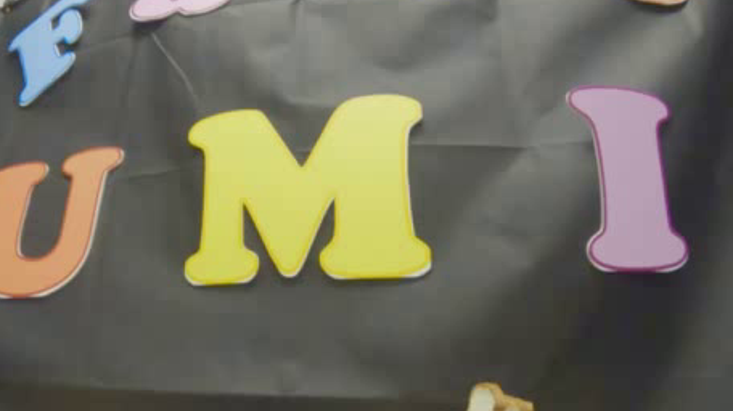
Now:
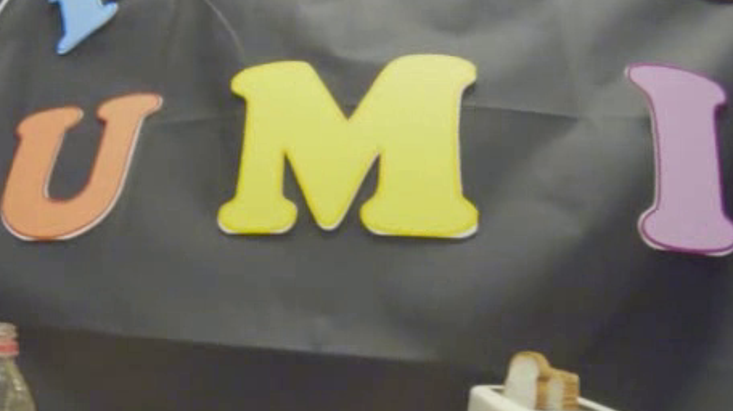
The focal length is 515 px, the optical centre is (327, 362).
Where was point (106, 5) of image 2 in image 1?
[64, 54]
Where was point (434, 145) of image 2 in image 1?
[385, 187]
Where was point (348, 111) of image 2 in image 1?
[301, 158]
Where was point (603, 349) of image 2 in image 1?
[559, 372]
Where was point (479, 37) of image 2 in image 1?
[424, 72]
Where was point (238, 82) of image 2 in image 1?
[195, 133]
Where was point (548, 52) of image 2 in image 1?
[492, 81]
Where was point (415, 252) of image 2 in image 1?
[373, 293]
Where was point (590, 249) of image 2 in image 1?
[541, 278]
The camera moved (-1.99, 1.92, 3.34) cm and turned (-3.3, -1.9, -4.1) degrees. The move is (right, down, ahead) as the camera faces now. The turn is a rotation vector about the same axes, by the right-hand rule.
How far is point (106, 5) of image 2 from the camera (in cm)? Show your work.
Same point in image 1: (64, 54)
Lens distortion: too large to triangulate
Estimated depth ≈ 74.7 cm
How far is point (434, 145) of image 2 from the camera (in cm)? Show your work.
Same point in image 1: (385, 187)
Lens distortion: too large to triangulate
Estimated depth ≈ 59.5 cm
